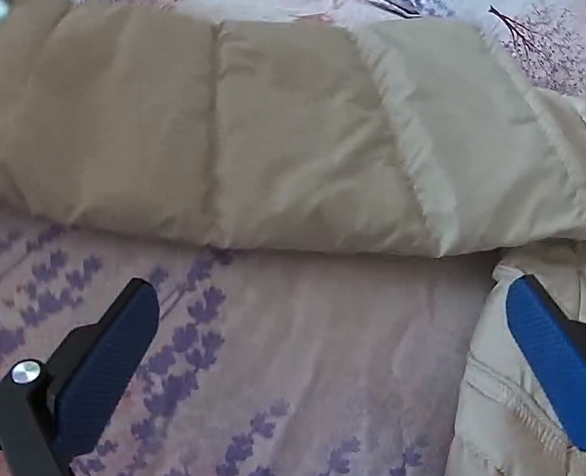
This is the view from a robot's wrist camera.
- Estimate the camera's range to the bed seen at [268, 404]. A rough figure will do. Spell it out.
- one hundred forty-eight millimetres
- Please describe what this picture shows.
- The picture shows a beige quilted garment, apparently a padded jacket with a sleeve extended, lying on a pale cloth with a purple floral pattern, with two blue-padded gripper fingers in the foreground.
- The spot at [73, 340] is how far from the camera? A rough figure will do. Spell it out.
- eighty-four millimetres
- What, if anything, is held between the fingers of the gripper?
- The gripper is open and is not holding anything between its fingers.
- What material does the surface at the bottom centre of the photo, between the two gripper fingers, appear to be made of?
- It appears to be made of fabric.
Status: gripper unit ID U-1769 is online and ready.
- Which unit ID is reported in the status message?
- The reported unit ID is U-1769.
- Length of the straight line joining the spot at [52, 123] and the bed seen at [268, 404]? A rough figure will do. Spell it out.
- one hundred forty-one millimetres
